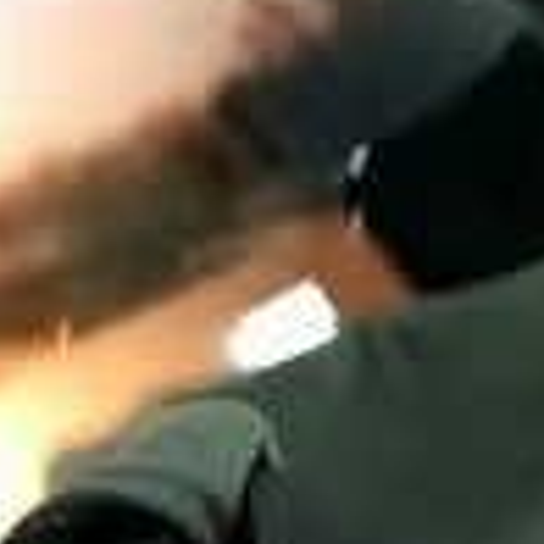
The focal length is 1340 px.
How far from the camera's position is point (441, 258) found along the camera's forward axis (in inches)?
35.33

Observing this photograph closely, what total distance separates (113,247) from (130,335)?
6.8cm

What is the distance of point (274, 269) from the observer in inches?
34.95

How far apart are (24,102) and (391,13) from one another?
39.4 cm

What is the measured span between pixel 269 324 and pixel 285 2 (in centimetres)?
34.2

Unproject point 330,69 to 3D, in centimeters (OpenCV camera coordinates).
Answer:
(4.6, -16.0, 105.6)

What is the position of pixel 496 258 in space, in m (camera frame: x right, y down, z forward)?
(0.149, -0.009, 0.892)

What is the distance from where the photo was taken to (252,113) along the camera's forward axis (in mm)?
979

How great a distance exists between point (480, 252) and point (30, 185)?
29.8 centimetres

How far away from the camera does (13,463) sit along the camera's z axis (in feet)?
2.27

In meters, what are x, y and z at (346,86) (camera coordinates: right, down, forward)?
(0.058, -0.146, 1.053)

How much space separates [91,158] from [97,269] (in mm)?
94

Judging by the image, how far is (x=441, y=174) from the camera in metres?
0.92

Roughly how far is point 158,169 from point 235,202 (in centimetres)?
5.8

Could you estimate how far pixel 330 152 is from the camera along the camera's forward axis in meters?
0.99

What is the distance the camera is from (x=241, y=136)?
957mm

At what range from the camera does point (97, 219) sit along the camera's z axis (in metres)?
0.84

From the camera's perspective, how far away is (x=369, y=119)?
3.414 ft
